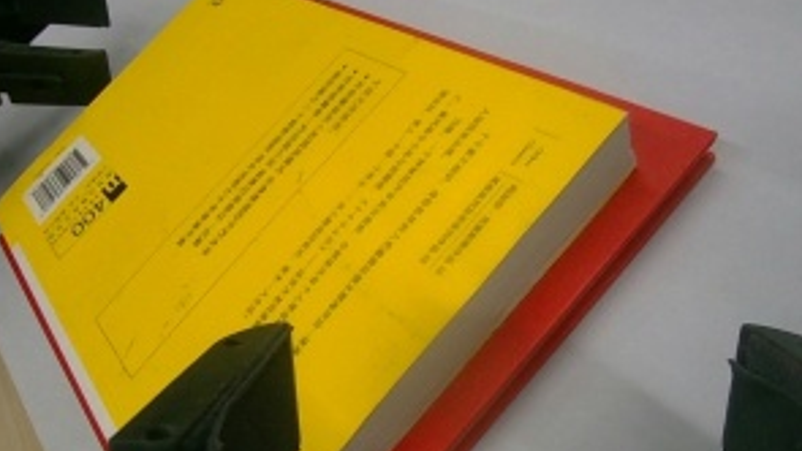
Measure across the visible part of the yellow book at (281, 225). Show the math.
Actual span: about 14.8 cm
Edges: (101, 432), (440, 43)
Apparent span = sqrt((440 - 101)^2 + (432 - 43)^2) = 516 px
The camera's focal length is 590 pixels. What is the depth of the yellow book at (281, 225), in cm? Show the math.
Distance = focal length * actual span / apparent span = 590 * 14.8 / 516 = 16.9 cm
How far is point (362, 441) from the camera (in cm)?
13.7
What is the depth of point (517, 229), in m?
0.138
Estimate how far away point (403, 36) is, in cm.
18.4
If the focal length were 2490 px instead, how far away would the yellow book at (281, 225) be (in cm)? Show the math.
Distance = focal length * actual span / apparent span = 2490 * 14.8 / 516 = 71.4 cm
